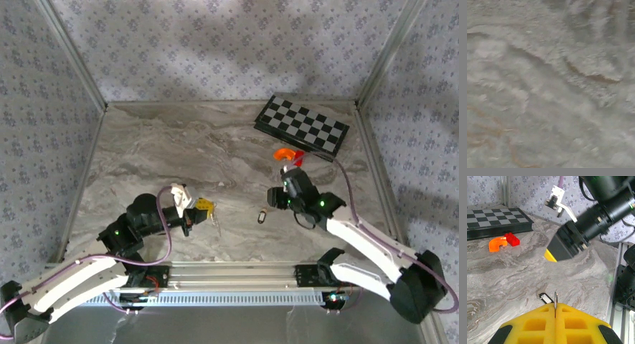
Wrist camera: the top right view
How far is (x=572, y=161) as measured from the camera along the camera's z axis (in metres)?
0.198

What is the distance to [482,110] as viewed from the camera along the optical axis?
21.3 cm

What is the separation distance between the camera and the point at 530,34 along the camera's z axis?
0.733 ft

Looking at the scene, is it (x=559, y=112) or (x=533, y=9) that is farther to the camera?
(x=533, y=9)

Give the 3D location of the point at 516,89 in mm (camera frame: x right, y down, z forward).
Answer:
(-25, 4, 214)

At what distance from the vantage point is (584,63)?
0.214 meters

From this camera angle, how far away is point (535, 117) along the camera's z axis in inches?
8.18

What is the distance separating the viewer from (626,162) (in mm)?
195

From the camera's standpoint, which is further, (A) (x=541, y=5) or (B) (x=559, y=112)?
(A) (x=541, y=5)

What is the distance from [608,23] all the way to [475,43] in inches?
3.80

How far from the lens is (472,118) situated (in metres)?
0.212

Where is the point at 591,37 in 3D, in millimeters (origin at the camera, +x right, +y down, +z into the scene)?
(27, -32, 218)

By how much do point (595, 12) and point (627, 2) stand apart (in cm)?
2.2

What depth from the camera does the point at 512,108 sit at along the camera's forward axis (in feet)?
0.691

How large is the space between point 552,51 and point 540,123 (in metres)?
0.052

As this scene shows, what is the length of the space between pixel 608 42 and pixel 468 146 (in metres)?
0.121

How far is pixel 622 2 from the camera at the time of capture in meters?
0.222

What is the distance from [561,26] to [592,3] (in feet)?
0.086

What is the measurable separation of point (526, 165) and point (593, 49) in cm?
9.1

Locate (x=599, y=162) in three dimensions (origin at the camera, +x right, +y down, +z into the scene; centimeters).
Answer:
(3.0, 5.0, 19.7)
